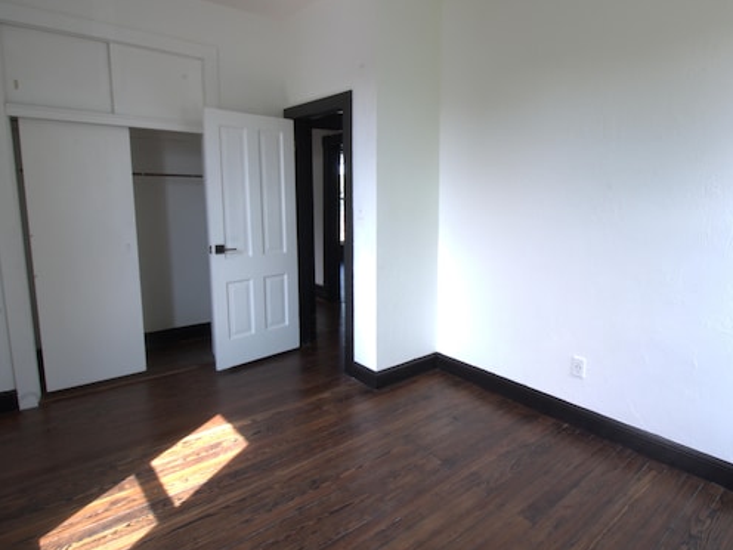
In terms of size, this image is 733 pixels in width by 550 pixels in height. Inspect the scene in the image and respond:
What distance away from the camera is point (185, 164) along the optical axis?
424 centimetres

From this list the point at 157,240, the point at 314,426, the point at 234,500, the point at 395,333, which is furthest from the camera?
the point at 157,240

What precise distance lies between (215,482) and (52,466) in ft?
3.04

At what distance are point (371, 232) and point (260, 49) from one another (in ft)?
6.65

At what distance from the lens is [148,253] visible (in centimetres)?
423

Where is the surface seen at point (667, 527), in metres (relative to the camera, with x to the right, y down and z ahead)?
(1.33, 1.11, 1.90)

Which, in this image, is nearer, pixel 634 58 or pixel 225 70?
pixel 634 58

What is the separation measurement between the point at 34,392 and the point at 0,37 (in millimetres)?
2330

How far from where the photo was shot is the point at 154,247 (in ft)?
13.9

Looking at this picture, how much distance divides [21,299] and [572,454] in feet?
11.9

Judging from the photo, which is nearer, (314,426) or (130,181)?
(314,426)

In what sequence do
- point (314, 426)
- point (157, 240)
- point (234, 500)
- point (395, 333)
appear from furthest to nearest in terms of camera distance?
point (157, 240)
point (395, 333)
point (314, 426)
point (234, 500)

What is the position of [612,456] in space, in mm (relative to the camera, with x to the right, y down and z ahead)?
(1385, 1015, 2419)

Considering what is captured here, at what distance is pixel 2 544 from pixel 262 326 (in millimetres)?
2183

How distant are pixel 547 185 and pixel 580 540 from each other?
6.38ft

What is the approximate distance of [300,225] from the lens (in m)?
4.12

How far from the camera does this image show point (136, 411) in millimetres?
3056

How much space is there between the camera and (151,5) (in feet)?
11.0

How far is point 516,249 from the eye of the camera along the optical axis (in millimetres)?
2977

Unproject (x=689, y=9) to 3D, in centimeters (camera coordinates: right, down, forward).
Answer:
(160, -131, 205)

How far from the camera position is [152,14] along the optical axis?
3.37 metres

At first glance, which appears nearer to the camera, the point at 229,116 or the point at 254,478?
the point at 254,478

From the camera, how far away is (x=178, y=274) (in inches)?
173
